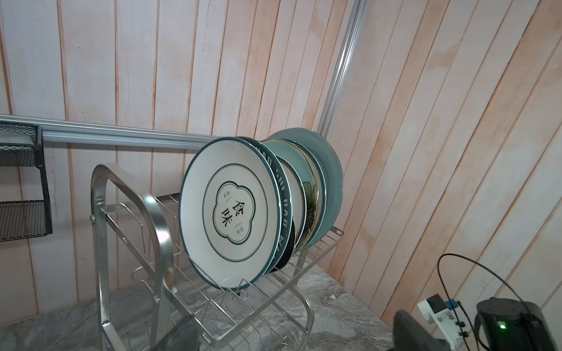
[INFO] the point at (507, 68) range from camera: 21.5 inches
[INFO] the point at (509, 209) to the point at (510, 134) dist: 6.8 inches
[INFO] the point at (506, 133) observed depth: 21.4 inches
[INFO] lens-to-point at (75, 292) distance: 22.0 inches
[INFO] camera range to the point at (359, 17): 30.9 inches
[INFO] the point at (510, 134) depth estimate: 21.2 inches
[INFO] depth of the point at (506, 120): 21.4 inches
